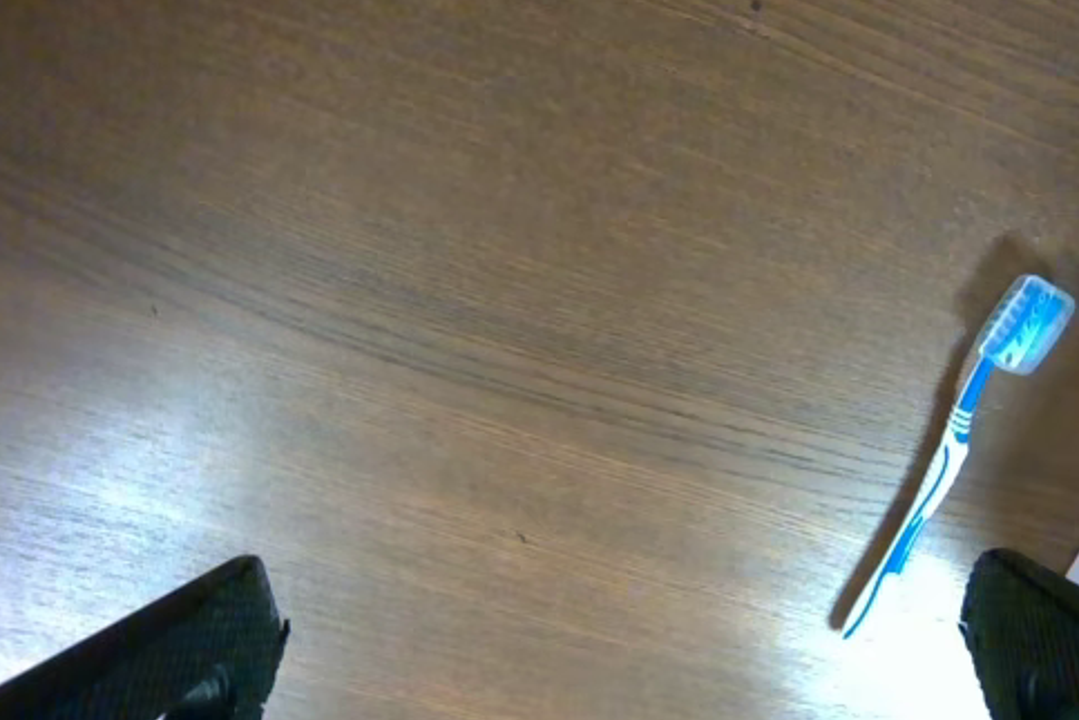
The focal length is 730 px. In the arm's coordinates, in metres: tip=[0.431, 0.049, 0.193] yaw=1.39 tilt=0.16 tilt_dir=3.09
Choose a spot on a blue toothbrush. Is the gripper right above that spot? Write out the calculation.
Blue toothbrush: at (1033, 314)
Where the gripper would land: (639, 271)
Gap right in the picture ~ 0.150 m
Gap up in the picture ~ -0.011 m
Picture right, in the arm's axes = (cos(yaw), sin(yaw)) = (cos(1.39), sin(1.39)) = (0.180, 0.984)
Picture up, in the arm's axes = (-sin(yaw), cos(yaw)) = (-0.984, 0.180)
Move = gap right * picture right + gap up * picture up = 0.150 * (0.180, 0.984) + (-0.011) * (-0.984, 0.180) = (0.038, 0.146) m
Goal = tip + move = (0.431, 0.049) + (0.038, 0.146) = (0.469, 0.195) m
Length of the move = sqrt(0.038**2 + 0.146**2) = 0.151 m
Lined up (within 0.02 m)? 0.151 >= 0.02, so no
